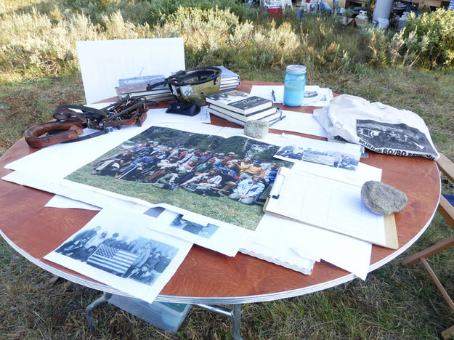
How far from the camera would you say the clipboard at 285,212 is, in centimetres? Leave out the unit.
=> 83.3
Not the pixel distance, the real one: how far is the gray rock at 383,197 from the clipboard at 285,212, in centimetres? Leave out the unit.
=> 21.9
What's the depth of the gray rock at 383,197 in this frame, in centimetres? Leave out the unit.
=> 84.0
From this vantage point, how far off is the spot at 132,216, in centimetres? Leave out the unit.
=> 84.1
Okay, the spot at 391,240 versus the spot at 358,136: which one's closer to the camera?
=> spot at 391,240
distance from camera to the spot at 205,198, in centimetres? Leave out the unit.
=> 87.9
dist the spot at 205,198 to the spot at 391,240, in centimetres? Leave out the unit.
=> 40.6
